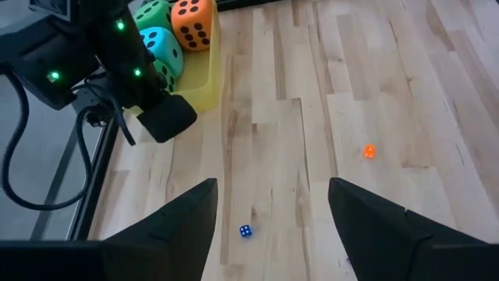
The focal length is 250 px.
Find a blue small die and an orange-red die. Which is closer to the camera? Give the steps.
Blue small die: at (245, 229), depth ≈ 35.0 cm
Orange-red die: at (196, 35), depth ≈ 51.1 cm
Depths: 35.0 < 51.1
Closer to the camera: blue small die
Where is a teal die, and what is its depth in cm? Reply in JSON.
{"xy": [158, 38], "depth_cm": 47.3}
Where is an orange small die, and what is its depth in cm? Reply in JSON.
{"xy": [369, 149], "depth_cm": 36.8}
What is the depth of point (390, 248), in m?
0.068
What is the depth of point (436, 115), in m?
0.379
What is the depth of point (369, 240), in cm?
7.7
